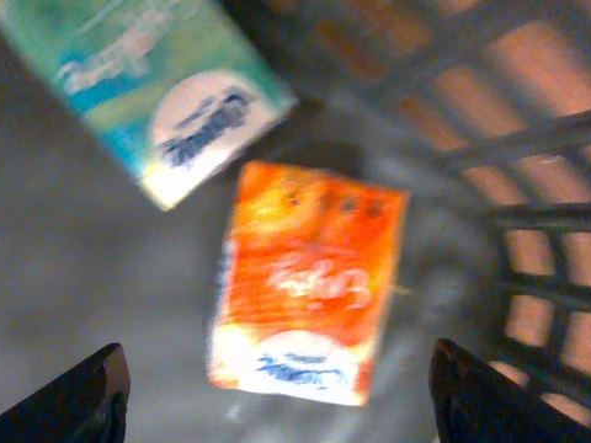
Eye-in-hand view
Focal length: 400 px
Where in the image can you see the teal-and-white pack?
column 139, row 86
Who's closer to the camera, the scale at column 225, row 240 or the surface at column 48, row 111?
scale not found
